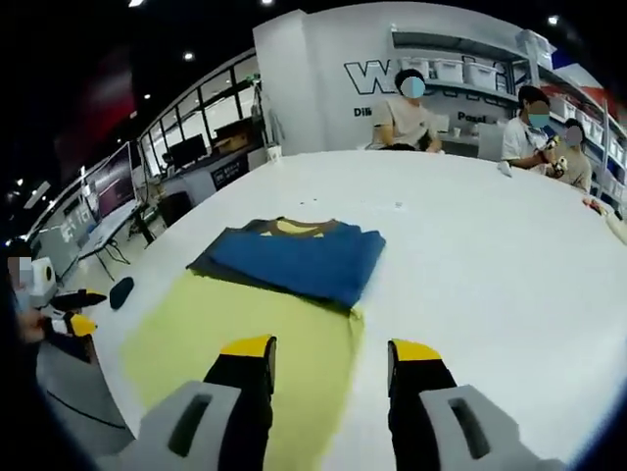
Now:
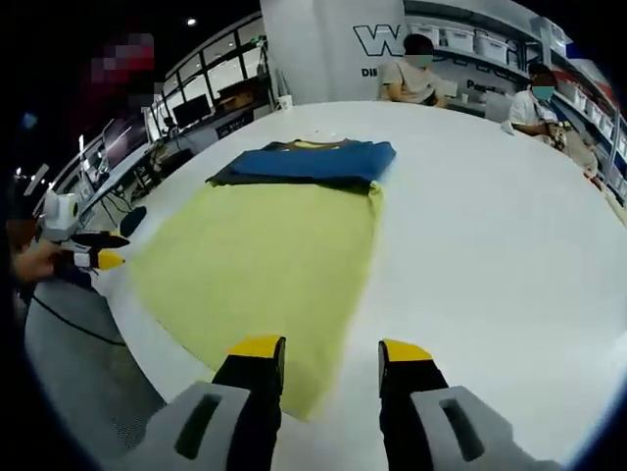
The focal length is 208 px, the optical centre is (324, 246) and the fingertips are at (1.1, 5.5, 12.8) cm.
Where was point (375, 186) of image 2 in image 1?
[356, 312]
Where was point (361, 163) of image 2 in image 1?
[343, 269]
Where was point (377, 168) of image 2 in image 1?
[362, 277]
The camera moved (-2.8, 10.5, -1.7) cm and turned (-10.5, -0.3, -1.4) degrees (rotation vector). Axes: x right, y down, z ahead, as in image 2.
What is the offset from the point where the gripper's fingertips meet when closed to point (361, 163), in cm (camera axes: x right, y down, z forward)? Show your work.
Match in image 1: (343, 269)
Lens distortion: too large to triangulate
Estimated depth: about 29.0 cm
Right of the camera: about 5.4 cm
Down from the camera: about -12.5 cm
From the fingertips = (right, down, depth) - fingertips = (5.4, -12.5, 29.0) - (1.1, 5.5, 12.8) = (4.3, -18.0, 16.2) cm
If I closed now, would that point be between the fingertips? no
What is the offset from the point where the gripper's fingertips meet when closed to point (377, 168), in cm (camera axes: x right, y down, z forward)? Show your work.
Match in image 1: (362, 277)
Lens distortion: too large to triangulate
Estimated depth: about 27.8 cm
Right of the camera: about 7.6 cm
Down from the camera: about -11.3 cm
From the fingertips = (right, down, depth) - fingertips = (7.6, -11.3, 27.8) - (1.1, 5.5, 12.8) = (6.5, -16.8, 15.0) cm
If I closed now, would that point be between the fingertips? no
